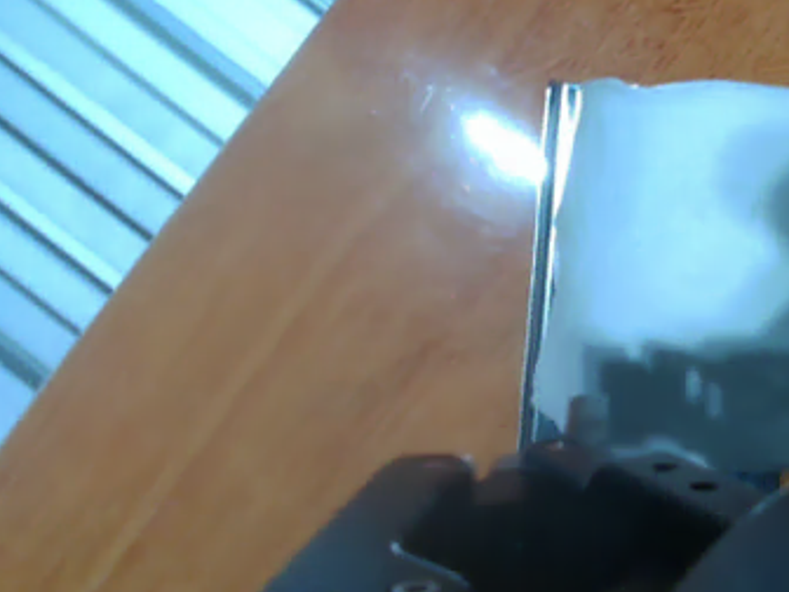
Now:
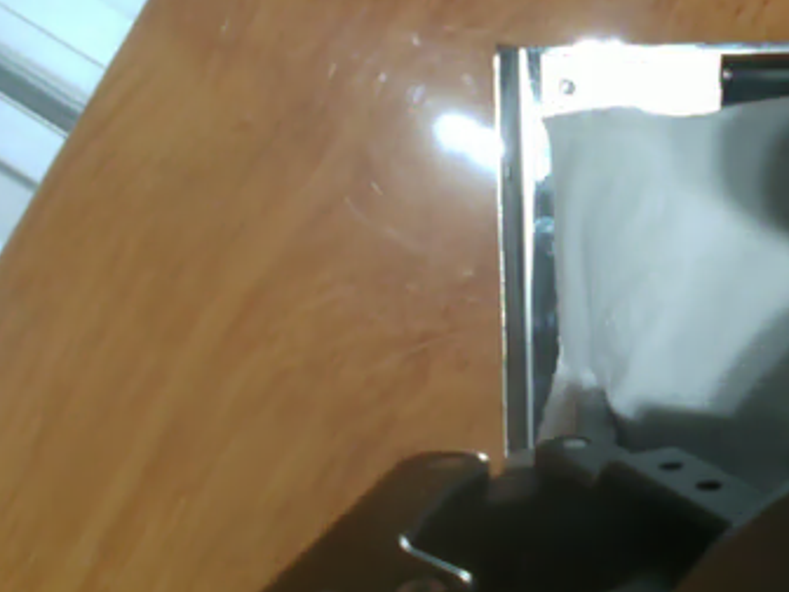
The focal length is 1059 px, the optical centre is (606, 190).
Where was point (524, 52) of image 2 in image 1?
[567, 86]
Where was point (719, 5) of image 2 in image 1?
[701, 69]
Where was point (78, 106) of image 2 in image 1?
[257, 94]
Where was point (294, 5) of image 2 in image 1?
[413, 39]
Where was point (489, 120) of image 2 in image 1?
[537, 137]
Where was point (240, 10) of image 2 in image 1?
[376, 39]
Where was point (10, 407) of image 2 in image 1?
[189, 293]
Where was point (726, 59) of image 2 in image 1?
hidden
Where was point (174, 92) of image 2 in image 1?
[326, 90]
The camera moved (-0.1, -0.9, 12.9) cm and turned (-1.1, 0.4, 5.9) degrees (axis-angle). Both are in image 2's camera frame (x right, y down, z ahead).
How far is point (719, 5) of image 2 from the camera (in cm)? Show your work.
Match in image 1: (701, 69)
Lens distortion: small
With the camera's turn undone = (701, 69) rotated by (1.1, -0.4, -5.9) degrees = (680, 40)
Disparity in x = 680 - 719 = -39 px
Pixels from centre = 680 - 606 = 74 px
Depth = (focal length × move right - pixels from centre × move ahead) / disparity = (1059 × (-0.1) - 74 × 12.9) / (-39) = (-105.9 - 954.6) / (-39) = -1060.5 / (-39) = 27.2 cm
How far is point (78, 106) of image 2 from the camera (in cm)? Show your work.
Match in image 1: (257, 94)
Lens distortion: small
With the camera's turn undone = (257, 94) rotated by (1.1, -0.4, -5.9) degrees = (239, 110)
Disparity in x = 239 - 78 = 161 px
Pixels from centre = 239 - 606 = -367 px
Depth = (focal length × move right - pixels from centre × move ahead) / disparity = (1059 × (-0.1) - (-367) × 12.9) / 161 = (-105.9 - (-4734.3)) / 161 = 4628.4 / 161 = 28.7 cm
